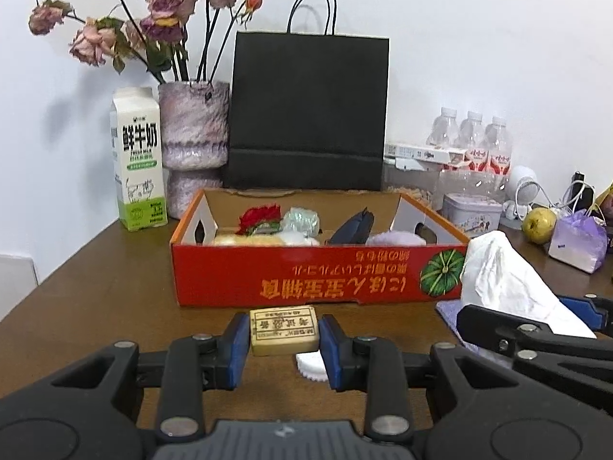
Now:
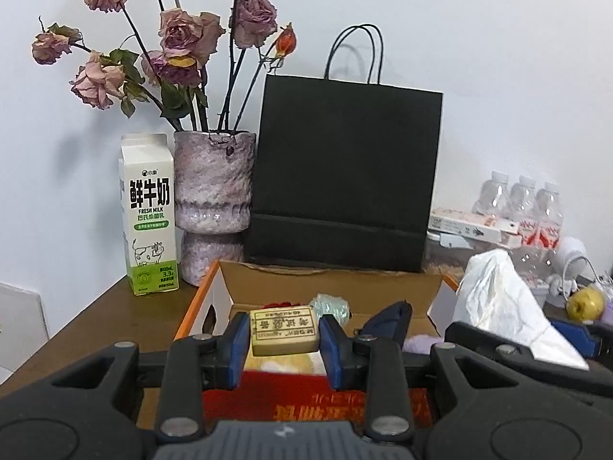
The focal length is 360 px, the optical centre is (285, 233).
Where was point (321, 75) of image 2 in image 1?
[284, 30]
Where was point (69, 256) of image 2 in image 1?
[60, 215]
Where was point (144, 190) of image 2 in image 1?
[135, 135]
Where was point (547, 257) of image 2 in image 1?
[501, 185]
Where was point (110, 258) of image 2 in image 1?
[99, 210]
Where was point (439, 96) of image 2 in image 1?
[386, 41]
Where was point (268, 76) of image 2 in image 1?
[238, 33]
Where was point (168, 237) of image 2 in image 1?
[157, 175]
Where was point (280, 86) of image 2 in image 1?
[249, 40]
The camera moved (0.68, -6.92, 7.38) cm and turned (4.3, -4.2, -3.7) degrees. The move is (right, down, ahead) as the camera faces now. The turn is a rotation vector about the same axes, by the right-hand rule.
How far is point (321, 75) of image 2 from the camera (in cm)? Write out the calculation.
In image 1: (284, 30)
Lens distortion: too large to triangulate
Depth by eye ~ 54.4 cm
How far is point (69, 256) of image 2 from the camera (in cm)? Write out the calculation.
In image 1: (60, 215)
Lens distortion: too large to triangulate
Depth by eye ~ 69.2 cm
